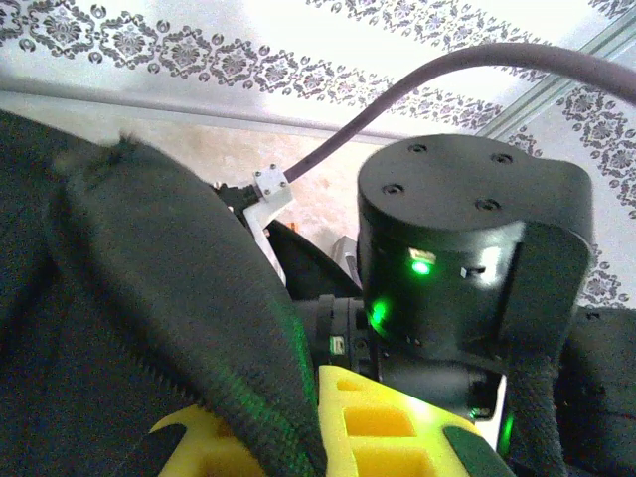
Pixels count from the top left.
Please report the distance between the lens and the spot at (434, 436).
Depth: 0.061 m.
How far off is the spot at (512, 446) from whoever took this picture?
0.130 m, roughly.
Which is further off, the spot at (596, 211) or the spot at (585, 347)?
It would be the spot at (596, 211).
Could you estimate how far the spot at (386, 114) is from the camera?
Roughly 0.670 m.
